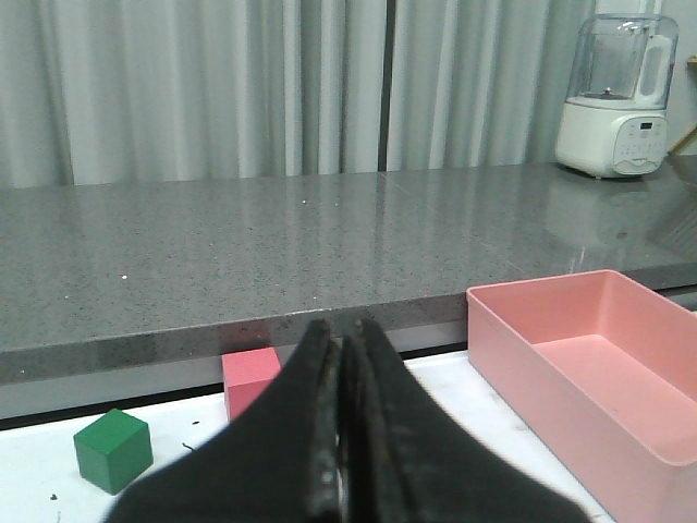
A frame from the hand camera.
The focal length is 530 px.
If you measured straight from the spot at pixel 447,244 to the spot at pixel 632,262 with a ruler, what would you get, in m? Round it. 0.28 m.
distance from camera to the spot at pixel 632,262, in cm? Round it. 82 cm.
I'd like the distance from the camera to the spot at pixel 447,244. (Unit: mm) 859 mm.
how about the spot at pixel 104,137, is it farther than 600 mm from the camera Yep.
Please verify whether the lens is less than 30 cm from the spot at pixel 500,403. Nope.
